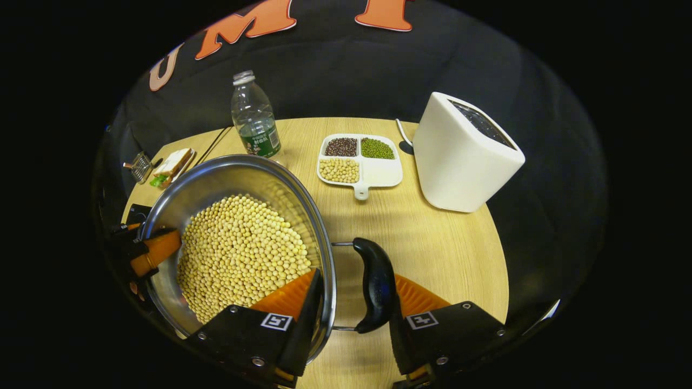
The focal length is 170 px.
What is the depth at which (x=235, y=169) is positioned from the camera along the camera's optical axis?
0.169 meters

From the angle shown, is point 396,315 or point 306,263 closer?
point 396,315

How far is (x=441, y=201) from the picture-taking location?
0.803 feet

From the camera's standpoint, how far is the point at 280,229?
0.647 ft

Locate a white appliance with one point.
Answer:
(460, 153)

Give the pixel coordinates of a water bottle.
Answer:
(253, 116)

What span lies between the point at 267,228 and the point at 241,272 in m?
0.079

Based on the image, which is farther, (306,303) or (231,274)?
(231,274)

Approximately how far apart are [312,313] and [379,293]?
0.048 meters

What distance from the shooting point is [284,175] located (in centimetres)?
15.2

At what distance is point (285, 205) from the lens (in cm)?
18.6

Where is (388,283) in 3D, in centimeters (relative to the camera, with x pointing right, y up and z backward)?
(3.0, -6.2, -10.3)

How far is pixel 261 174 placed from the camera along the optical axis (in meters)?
0.169

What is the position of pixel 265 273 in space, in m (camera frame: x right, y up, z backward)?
(-0.099, -0.091, -0.164)

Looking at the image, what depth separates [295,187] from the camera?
145mm

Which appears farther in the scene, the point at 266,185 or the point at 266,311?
the point at 266,185

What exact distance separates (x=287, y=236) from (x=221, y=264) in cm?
11.7

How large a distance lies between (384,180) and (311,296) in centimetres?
24.9

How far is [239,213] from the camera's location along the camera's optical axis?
7.82 inches
